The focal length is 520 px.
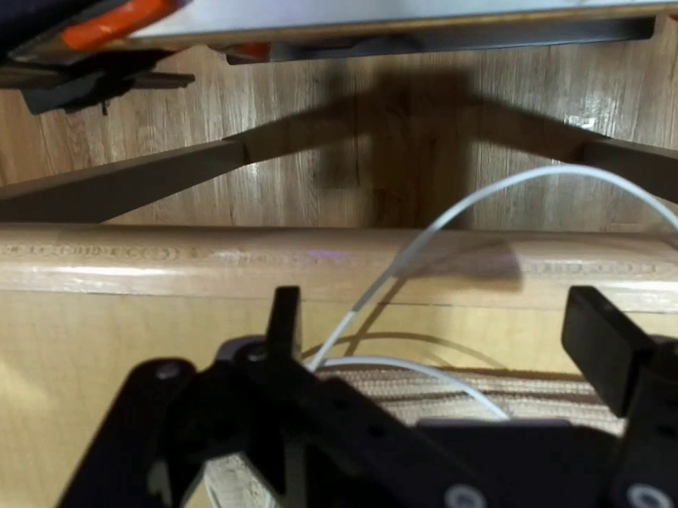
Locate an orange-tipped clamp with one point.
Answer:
[120,22]

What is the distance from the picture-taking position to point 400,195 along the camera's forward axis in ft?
3.439

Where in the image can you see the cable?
(561, 170)

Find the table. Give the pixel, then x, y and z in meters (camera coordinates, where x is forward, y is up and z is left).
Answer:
(25,331), at (0.239, -0.036, 0.145)

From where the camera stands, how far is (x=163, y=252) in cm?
22.0

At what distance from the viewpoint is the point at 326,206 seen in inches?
42.33

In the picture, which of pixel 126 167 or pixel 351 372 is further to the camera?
pixel 126 167

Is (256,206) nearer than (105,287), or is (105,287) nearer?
(105,287)

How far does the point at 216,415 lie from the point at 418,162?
0.954 meters

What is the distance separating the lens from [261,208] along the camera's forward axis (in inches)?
43.23

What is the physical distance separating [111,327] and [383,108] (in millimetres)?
852

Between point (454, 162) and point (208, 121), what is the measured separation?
1.656 feet

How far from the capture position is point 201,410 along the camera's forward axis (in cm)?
11.0

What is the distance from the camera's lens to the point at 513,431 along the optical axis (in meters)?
0.094

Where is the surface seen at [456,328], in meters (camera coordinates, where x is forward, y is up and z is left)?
(0.209, -0.030, -0.047)

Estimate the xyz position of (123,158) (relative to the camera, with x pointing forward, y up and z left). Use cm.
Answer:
(112.3, 20.7, 46.7)

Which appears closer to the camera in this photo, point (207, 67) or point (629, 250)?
point (629, 250)

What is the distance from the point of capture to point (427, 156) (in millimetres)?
1018

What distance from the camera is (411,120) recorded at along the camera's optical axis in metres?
1.001

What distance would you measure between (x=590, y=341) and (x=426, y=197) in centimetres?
91.3
